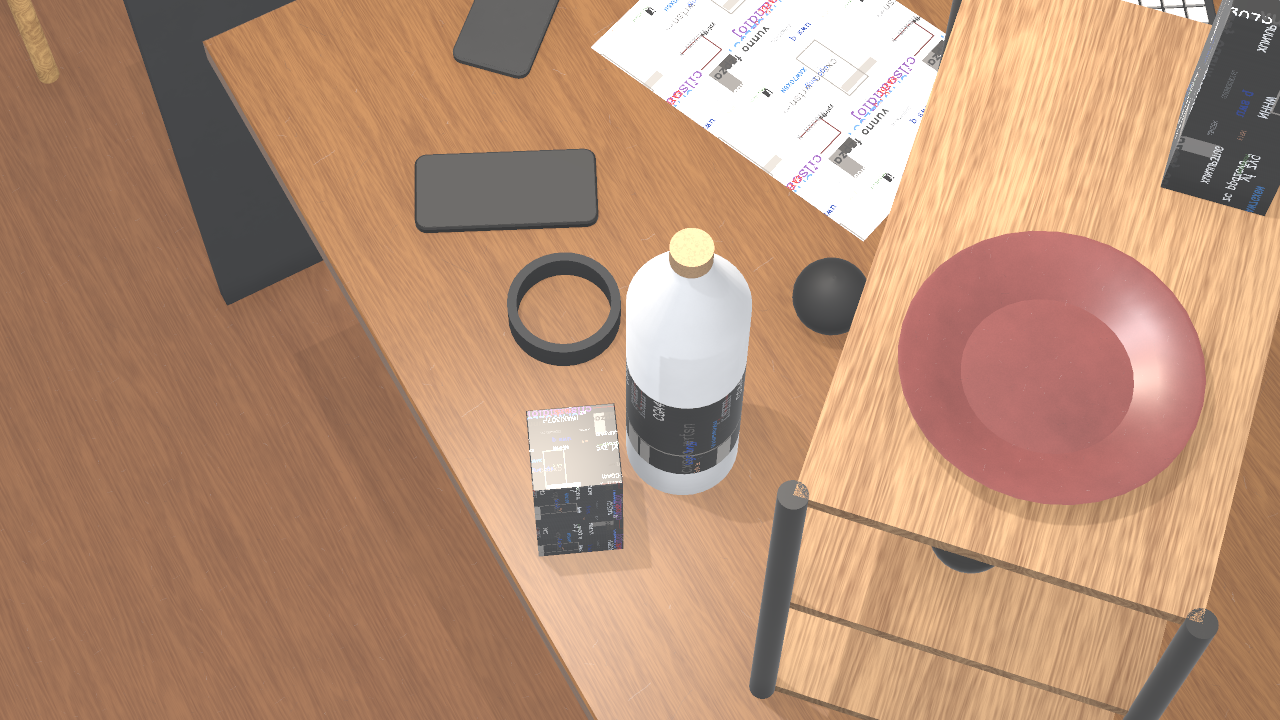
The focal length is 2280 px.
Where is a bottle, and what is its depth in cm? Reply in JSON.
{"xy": [685, 365], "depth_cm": 157.2}
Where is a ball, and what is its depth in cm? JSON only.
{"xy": [828, 295], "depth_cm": 178.5}
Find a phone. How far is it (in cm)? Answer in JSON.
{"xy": [506, 190], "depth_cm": 188.6}
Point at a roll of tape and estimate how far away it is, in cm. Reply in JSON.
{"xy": [557, 268], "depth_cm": 184.9}
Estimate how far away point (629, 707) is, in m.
1.693
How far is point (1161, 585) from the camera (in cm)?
135.6
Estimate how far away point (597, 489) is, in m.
1.644
